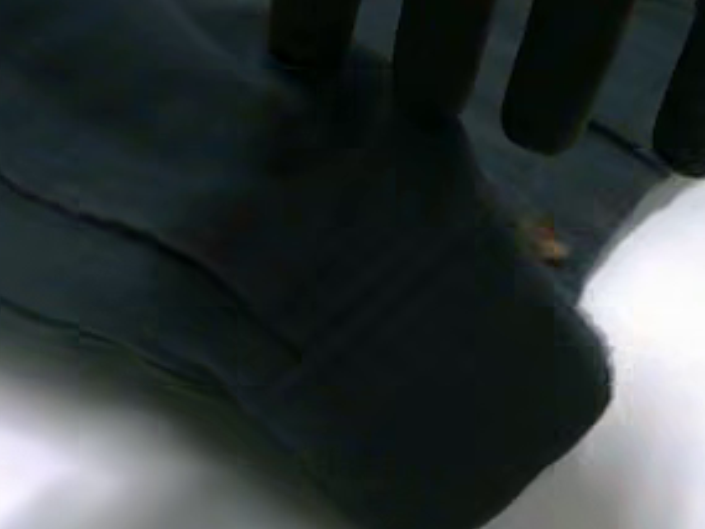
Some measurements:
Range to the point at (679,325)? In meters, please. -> 0.273 meters
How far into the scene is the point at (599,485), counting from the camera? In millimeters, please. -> 202 millimeters
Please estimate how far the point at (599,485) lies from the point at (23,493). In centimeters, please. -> 11.5 centimeters
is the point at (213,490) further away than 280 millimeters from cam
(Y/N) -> N
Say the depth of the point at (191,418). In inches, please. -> 7.4 inches
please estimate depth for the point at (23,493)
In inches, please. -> 6.4 inches
